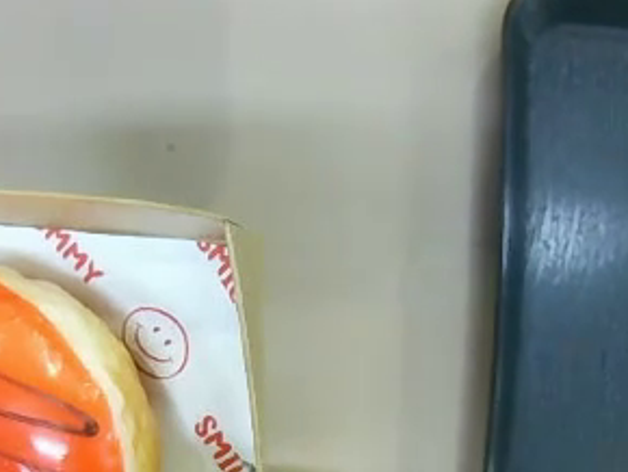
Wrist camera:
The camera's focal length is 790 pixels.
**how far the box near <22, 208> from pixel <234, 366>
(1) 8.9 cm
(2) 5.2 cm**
2

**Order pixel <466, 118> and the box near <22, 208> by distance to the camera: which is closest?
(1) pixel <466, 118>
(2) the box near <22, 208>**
2

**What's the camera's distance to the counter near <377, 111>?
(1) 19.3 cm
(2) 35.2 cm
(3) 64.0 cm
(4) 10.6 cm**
2

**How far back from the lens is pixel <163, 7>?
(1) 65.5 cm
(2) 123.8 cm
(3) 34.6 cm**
3

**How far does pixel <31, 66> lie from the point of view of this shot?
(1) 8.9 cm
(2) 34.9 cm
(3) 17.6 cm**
2

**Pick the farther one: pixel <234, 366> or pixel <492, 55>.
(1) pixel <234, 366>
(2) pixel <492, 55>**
2

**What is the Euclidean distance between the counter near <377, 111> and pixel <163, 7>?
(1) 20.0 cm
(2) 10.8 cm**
2

